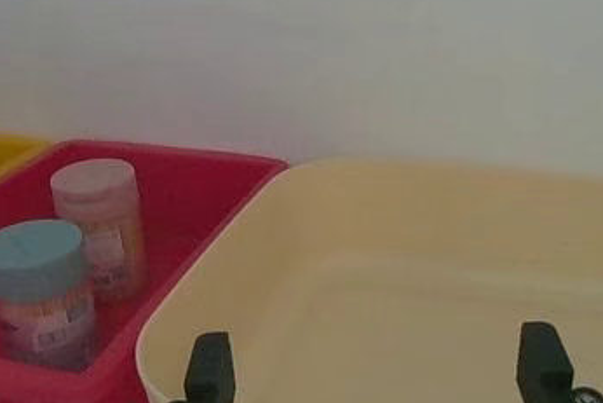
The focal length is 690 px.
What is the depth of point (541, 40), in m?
0.406
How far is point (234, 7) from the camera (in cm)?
44.7
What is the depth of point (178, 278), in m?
0.338
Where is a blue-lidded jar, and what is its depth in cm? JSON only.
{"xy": [33, 259], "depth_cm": 32.6}
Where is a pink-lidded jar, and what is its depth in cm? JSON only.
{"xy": [94, 192], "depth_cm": 39.7}
